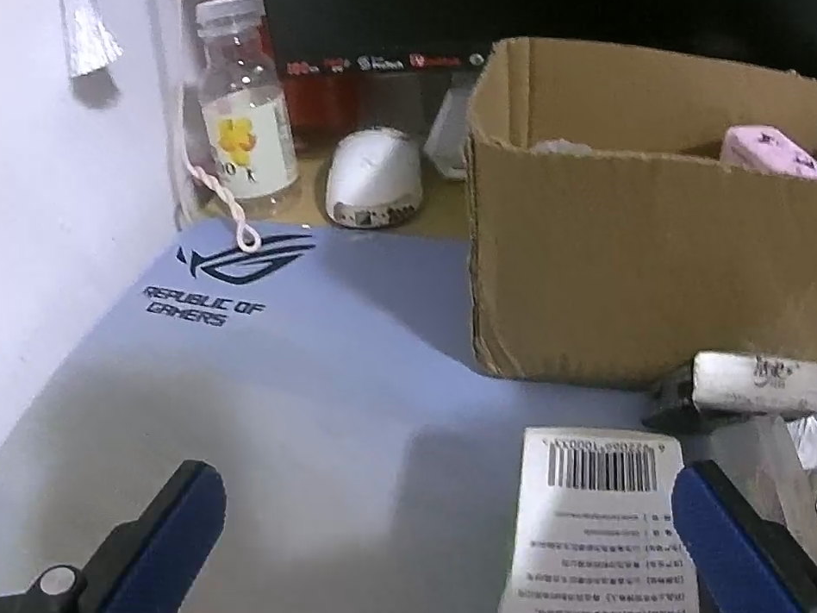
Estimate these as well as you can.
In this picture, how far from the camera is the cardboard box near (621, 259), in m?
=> 0.165 m
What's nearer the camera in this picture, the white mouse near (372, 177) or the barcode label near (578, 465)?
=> The barcode label
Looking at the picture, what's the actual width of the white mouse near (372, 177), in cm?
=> 5.9 cm
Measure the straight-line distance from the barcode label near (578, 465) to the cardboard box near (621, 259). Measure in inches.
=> 2.7 in
